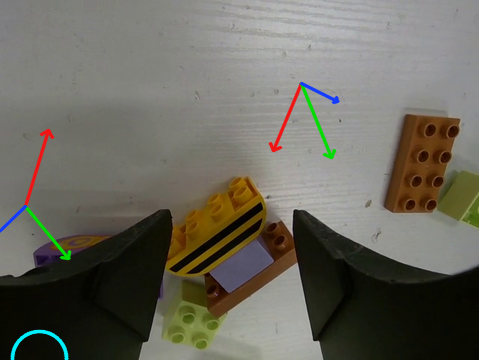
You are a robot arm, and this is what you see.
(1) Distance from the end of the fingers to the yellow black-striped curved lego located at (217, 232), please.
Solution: 11 millimeters.
